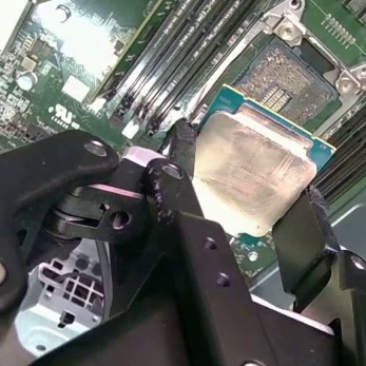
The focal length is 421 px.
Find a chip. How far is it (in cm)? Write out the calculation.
Location: (254, 161)
Endpoints: (196, 139), (296, 199)
Apparent size = √((296 − 196)² + (199 − 139)²) = 117 px
Actual size ≈ 4.2 cm
Distance = focal length × actual size / apparent size = 421 × 4.2 / 117 = 15.1 cm
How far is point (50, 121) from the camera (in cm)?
25.9
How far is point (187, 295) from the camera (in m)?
0.074
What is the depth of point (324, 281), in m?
0.119
